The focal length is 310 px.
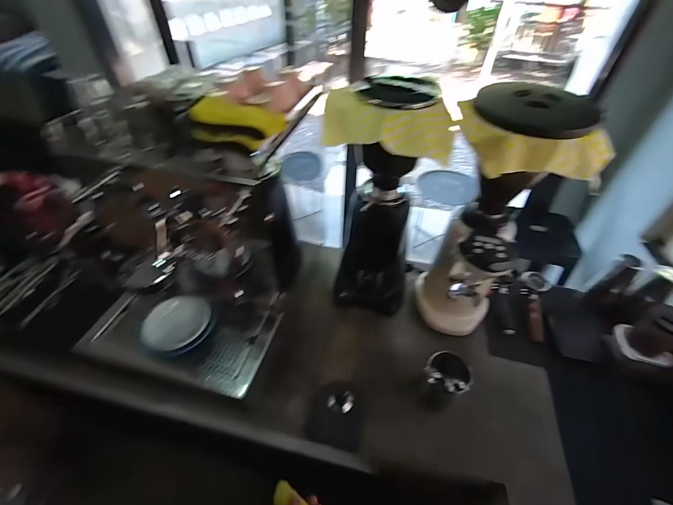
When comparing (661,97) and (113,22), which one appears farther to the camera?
(113,22)

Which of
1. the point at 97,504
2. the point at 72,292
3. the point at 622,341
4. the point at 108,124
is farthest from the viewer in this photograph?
the point at 97,504

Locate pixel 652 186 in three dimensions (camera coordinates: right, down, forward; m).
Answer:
(1.211, -0.253, 1.193)

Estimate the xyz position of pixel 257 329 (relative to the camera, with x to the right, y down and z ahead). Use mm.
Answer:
(-183, 178, 717)

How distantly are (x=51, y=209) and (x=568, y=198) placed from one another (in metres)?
2.238

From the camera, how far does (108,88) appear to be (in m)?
0.583

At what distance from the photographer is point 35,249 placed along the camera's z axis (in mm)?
1136

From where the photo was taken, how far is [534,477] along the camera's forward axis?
0.638 metres

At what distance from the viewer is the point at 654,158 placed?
1.201 meters

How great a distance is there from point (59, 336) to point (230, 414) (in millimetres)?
663

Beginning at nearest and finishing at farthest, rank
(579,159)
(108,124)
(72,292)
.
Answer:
(579,159) → (108,124) → (72,292)

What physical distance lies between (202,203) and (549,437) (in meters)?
0.898

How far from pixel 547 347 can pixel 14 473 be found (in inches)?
74.25

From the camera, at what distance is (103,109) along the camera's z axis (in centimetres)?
58.4

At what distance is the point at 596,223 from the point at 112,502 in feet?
7.991

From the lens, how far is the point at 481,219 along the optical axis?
70.8cm

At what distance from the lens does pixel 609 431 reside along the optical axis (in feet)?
2.350

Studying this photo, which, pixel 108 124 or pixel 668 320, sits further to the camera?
pixel 668 320

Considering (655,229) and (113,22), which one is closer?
(655,229)

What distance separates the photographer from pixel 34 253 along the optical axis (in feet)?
3.696

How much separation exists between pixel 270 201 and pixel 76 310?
2.614 ft

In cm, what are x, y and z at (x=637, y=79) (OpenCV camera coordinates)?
(122.0, -70.2, 126.1)

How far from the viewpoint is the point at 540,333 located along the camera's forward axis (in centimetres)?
86.1
